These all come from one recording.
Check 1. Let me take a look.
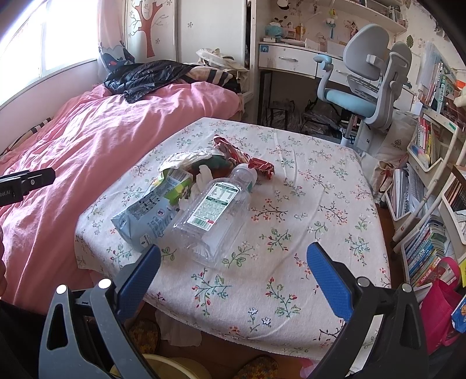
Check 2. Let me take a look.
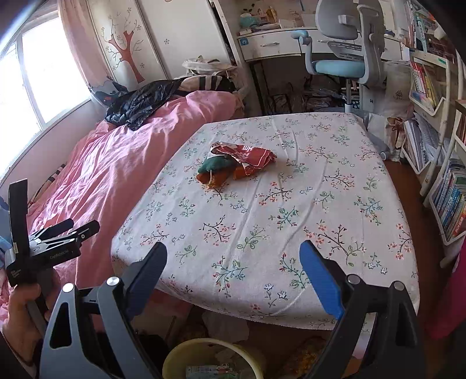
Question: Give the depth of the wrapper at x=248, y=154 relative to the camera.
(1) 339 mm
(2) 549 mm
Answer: 1

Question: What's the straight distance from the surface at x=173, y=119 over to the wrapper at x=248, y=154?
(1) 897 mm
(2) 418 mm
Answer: 2

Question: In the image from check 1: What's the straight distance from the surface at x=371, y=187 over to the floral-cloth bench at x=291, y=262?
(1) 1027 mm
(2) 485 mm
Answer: 1

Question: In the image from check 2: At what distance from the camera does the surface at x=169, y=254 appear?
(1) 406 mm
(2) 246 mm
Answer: 2

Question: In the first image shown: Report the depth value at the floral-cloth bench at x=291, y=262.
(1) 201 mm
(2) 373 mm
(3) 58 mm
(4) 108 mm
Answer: 1

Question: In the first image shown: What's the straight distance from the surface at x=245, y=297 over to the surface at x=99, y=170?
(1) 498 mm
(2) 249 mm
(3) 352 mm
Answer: 3

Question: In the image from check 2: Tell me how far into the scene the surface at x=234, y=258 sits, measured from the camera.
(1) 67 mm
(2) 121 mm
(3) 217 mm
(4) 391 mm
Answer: 3

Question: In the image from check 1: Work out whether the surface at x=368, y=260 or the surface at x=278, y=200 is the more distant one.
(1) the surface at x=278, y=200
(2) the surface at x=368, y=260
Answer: 1

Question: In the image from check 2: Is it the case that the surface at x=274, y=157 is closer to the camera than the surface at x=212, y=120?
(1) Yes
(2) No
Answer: 1

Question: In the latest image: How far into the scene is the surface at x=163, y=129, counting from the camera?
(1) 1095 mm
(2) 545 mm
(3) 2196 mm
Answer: 2

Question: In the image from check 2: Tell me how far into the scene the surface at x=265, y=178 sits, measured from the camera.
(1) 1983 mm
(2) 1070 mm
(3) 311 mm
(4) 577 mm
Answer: 3

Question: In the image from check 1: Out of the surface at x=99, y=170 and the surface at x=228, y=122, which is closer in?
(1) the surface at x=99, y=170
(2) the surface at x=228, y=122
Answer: 1

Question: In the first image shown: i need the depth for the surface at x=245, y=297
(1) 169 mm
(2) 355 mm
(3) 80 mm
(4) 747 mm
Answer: 1

